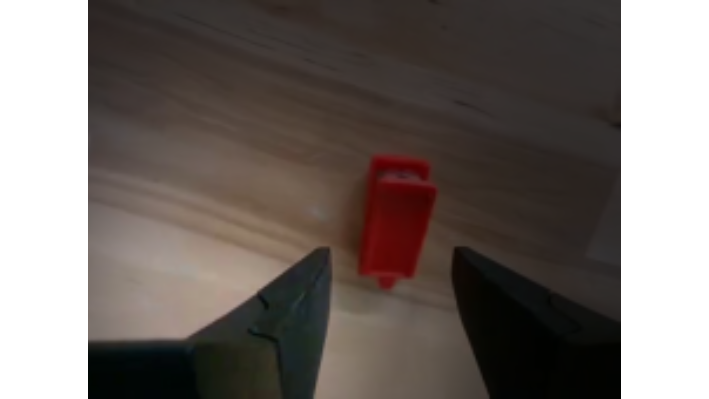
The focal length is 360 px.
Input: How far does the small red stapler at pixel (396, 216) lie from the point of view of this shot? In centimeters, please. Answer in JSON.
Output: {"answer_cm": 11.3}
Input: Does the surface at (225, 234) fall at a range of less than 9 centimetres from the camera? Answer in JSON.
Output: {"answer": false}
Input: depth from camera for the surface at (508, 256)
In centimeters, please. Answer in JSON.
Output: {"answer_cm": 13.2}
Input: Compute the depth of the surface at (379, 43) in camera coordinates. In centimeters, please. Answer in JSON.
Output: {"answer_cm": 11.7}
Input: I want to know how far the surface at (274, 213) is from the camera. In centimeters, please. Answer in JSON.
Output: {"answer_cm": 12.4}
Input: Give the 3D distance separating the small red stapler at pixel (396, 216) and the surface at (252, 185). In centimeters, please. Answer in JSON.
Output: {"answer_cm": 5.0}
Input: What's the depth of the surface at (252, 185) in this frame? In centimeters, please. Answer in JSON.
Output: {"answer_cm": 12.2}
